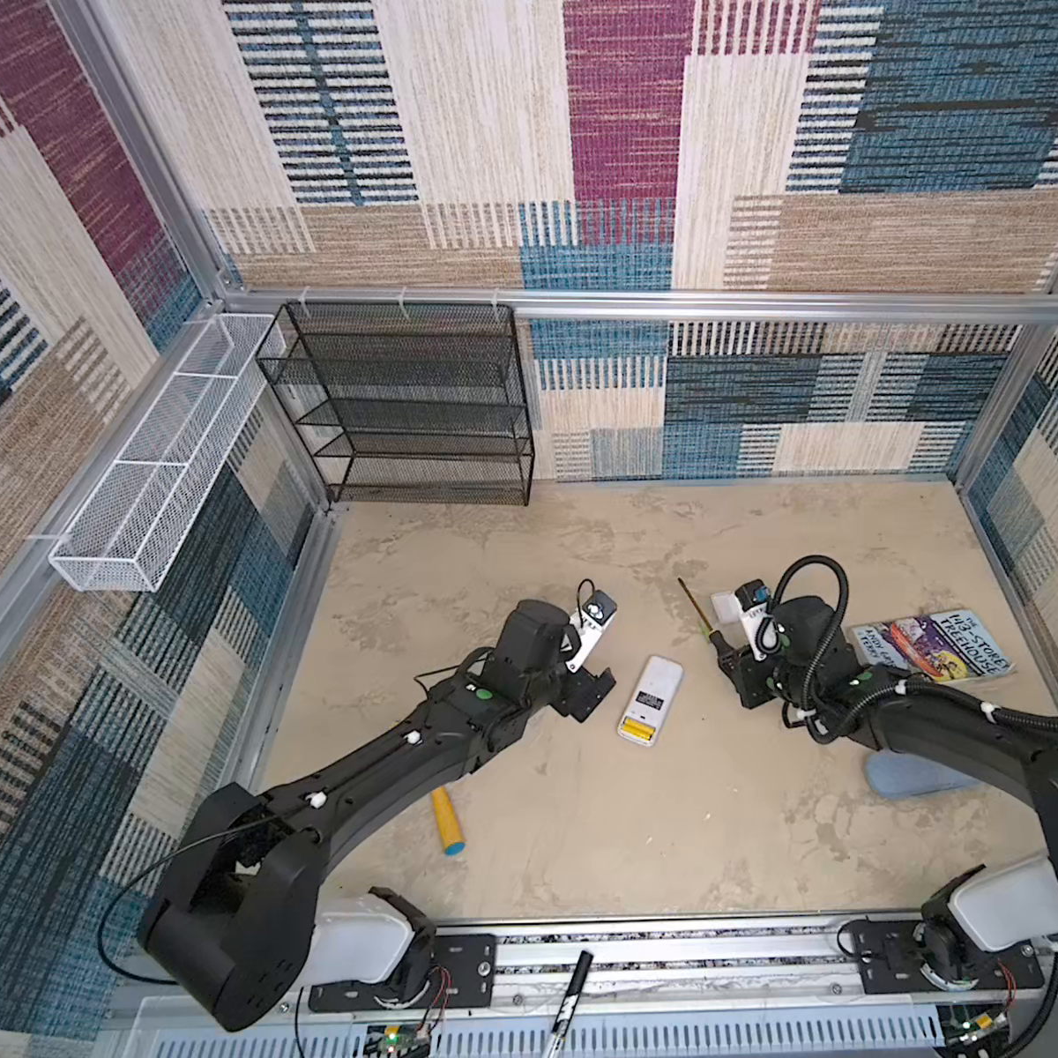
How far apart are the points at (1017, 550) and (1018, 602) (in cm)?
8.7
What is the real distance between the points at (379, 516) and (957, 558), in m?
1.013
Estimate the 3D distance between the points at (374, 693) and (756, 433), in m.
0.770
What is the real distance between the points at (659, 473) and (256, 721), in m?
0.785
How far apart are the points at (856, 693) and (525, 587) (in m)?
0.602
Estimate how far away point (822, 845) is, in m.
0.838
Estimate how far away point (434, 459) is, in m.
1.063
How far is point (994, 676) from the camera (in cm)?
94.4
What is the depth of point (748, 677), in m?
0.815
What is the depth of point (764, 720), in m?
0.943
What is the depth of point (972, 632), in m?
1.004
